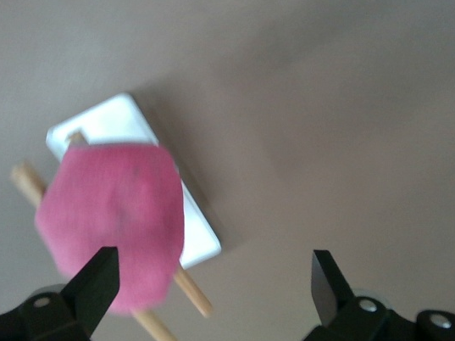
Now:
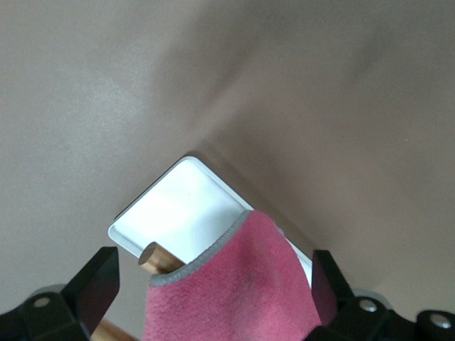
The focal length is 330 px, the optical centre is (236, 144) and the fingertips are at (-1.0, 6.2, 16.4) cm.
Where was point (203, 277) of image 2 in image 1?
[102, 154]
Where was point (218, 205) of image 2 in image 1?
[136, 138]
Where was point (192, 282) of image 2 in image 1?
[96, 152]
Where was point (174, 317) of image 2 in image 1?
[76, 172]
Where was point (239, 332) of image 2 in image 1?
[118, 199]
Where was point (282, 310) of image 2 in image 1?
[154, 203]
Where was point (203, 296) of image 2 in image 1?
[99, 166]
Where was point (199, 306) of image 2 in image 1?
[97, 168]
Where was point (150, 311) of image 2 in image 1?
[63, 164]
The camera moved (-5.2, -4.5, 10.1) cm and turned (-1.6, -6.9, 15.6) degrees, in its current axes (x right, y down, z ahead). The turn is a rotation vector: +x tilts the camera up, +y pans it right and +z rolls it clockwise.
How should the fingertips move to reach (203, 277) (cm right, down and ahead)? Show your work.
In image 1: (102, 154)
Lens distortion: small
Corrected for the turn = (102, 154) rotated by (1.6, 6.9, -15.6) degrees = (152, 174)
Shift in y = 174 - 277 = -103 px
Pixels from centre = 174 - 144 = 30 px
Depth = (focal length * move down - pixels from centre * move ahead) / shift = (330 * (-4.5) - 30 * 10.1) / (-103) = (-1485 - 303) / (-103) = -1788 / (-103) = 17.4 cm
Right of the camera = (x - centre x) * depth / focal length = (203 - 236) * 17.4 / 330 = -1.7 cm
Down from the camera = (y - centre y) * depth / focal length = (277 - 144) * 17.4 / 330 = 7.0 cm
Offset = (right, down, depth) - fingertips = (-1.7, 7.0, 17.4) - (-1.0, 6.2, 16.4) = (-0.7, 0.8, 1.0) cm
Would closing now pinch that exact spot? maybe
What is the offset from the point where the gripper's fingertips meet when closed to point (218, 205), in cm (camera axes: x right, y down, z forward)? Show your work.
In image 1: (136, 138)
Lens distortion: small
Corrected for the turn = (136, 138) rotated by (1.6, 6.9, -15.6) degrees = (178, 150)
Shift in y = 150 - 205 = -55 px
Pixels from centre = 150 - 144 = 6 px
Depth = (focal length * move down - pixels from centre * move ahead) / shift = (330 * (-4.5) - 6 * 10.1) / (-55) = (-1485 - 60.6) / (-55) = -1545.6 / (-55) = 28.1 cm
Right of the camera = (x - centre x) * depth / focal length = (218 - 236) * 28.1 / 330 = -1.5 cm
Down from the camera = (y - centre y) * depth / focal length = (205 - 144) * 28.1 / 330 = 5.2 cm
Offset = (right, down, depth) - fingertips = (-1.5, 5.2, 28.1) - (-1.0, 6.2, 16.4) = (-0.5, -1.0, 11.7) cm
Would closing now pinch that exact spot? no
